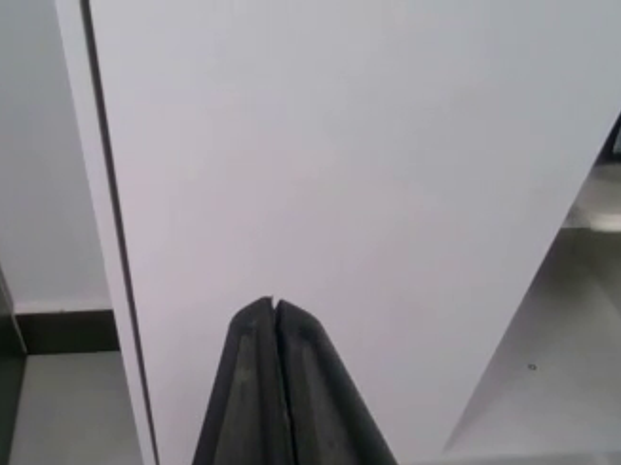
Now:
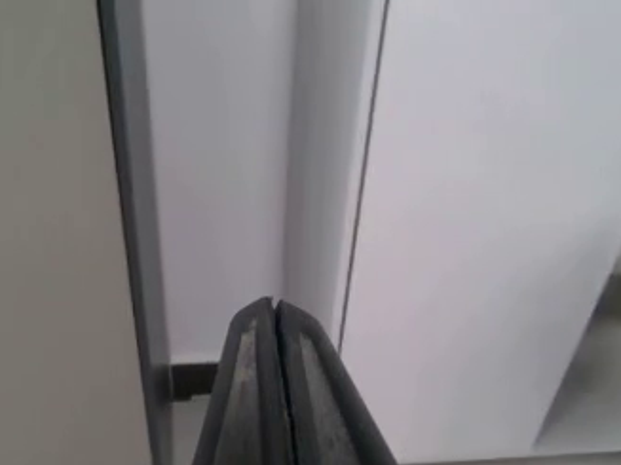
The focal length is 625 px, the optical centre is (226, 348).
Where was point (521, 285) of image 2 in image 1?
[406, 265]
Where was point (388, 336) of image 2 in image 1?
[211, 335]
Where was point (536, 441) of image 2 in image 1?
[451, 440]
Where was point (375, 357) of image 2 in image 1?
[198, 360]
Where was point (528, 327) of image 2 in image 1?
[424, 319]
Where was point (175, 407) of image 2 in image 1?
[27, 364]
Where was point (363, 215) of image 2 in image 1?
[122, 163]
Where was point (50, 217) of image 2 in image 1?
out of view
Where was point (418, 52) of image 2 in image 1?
out of view
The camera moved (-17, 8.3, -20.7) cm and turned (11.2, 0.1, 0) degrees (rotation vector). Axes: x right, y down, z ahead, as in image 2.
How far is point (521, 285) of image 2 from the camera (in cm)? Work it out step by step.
In image 1: (406, 265)
Lens distortion: small
With the camera's turn undone = (406, 265) rotated by (-11.2, -0.1, 0) degrees = (404, 388)
Parallax in x = 404 - 521 = -117 px
Pixels from centre = 404 - 226 = 178 px
Depth = (focal length × move right - pixels from centre × move ahead) / parallax = (625 × (-17) - 178 × (-20.7)) / (-117) = (-10625 - (-3684.6)) / (-117) = -6940.4 / (-117) = 59.3 cm
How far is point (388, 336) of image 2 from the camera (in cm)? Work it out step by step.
In image 1: (211, 335)
Lens distortion: small
With the camera's turn undone = (211, 335) rotated by (-11.2, -0.1, 0) degrees = (210, 458)
Parallax in x = 210 - 388 = -178 px
Pixels from centre = 210 - 226 = -16 px
Depth = (focal length × move right - pixels from centre × move ahead) / parallax = (625 × (-17) - (-16) × (-20.7)) / (-178) = (-10625 - 331.2) / (-178) = -10956.2 / (-178) = 61.6 cm
